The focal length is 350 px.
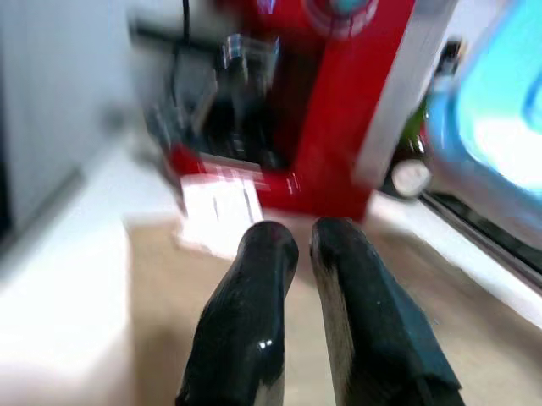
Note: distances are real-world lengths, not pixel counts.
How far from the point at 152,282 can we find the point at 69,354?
70 millimetres

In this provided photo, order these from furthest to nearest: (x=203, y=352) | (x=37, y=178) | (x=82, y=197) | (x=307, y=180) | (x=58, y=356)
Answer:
1. (x=37, y=178)
2. (x=307, y=180)
3. (x=82, y=197)
4. (x=58, y=356)
5. (x=203, y=352)

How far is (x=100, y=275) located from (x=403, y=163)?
0.45m

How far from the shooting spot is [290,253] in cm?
9.0

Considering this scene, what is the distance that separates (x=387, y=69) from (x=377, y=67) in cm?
1.2

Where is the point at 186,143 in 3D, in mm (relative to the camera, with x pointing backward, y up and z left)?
(-373, 64, 94)

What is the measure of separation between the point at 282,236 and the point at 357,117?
299 millimetres

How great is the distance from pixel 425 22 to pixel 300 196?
0.685 feet

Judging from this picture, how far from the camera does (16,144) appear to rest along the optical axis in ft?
1.72

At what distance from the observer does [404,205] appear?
530mm

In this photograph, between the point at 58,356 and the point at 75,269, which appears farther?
the point at 75,269

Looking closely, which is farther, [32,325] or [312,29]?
[312,29]

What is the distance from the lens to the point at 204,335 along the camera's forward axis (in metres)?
0.06

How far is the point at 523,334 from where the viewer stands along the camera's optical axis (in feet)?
0.97

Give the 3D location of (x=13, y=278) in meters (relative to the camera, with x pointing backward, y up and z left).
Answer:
(-0.212, -0.047, 0.161)

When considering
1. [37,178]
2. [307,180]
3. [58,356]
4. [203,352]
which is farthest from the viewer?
[37,178]

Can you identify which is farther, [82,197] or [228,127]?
[228,127]

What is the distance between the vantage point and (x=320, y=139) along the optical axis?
0.36 m

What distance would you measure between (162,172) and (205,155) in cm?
6.5

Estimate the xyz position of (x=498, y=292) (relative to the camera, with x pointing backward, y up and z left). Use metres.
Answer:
(-0.357, -0.093, -0.233)

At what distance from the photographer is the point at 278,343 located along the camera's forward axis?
58 millimetres

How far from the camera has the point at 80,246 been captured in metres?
0.25

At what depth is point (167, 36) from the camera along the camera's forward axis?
15.00 inches
